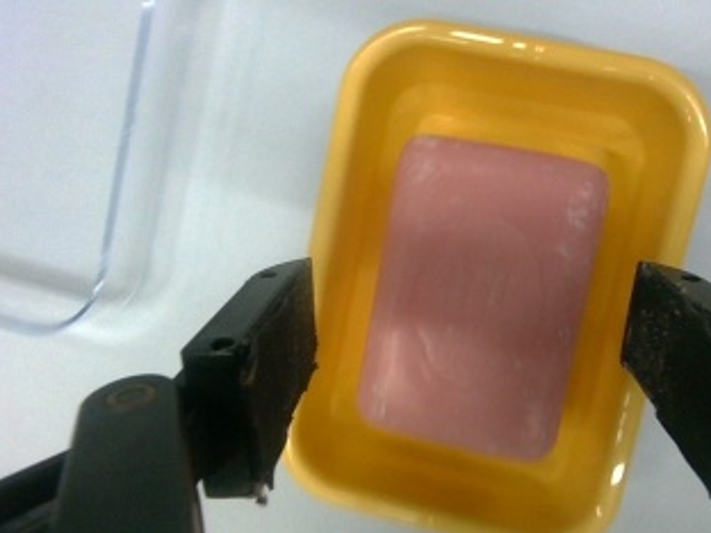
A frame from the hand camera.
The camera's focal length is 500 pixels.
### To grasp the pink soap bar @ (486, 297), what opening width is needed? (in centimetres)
4.9 cm

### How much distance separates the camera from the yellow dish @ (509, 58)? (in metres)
0.120 m

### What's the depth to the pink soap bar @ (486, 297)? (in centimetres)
11.9 cm

